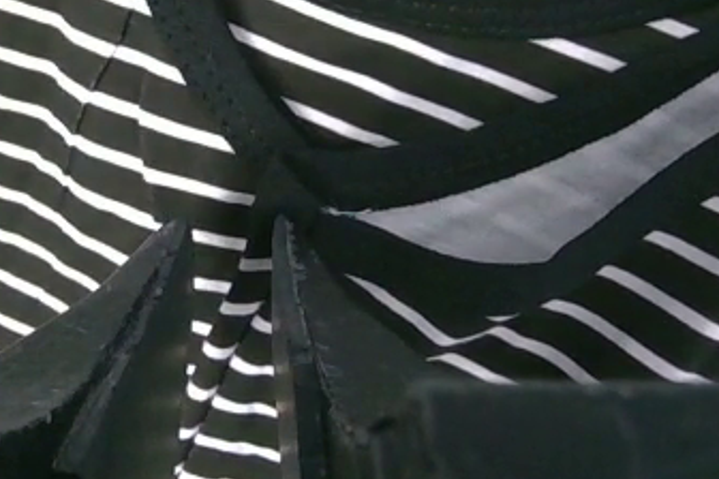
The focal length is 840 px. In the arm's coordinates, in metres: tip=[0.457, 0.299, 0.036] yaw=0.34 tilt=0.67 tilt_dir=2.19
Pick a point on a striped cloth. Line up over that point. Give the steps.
Striped cloth: at (7, 116)
Spot straight below the gripper: (247, 218)
Offset right in the picture ~ -0.051 m
Offset up in the picture ~ 0.017 m
Picture right, in the arm's axes = (cos(yaw), sin(yaw)) = (cos(0.34), sin(0.34)) = (0.943, 0.333)
Picture up, in the arm's axes = (-sin(yaw), cos(yaw)) = (-0.333, 0.943)
Move = offset right * picture right + offset up * picture up = -0.051 * (0.943, 0.333) + 0.017 * (-0.333, 0.943) = (-0.054, -0.001) m
New position = tip + move = (0.457, 0.299) + (-0.054, -0.001) = (0.403, 0.298) m
Length of the move = sqrt((-0.054)**2 + (-0.001)**2) = 0.054 m
Lined up before moving (within 0.02 m)? 0.054 >= 0.02, so no
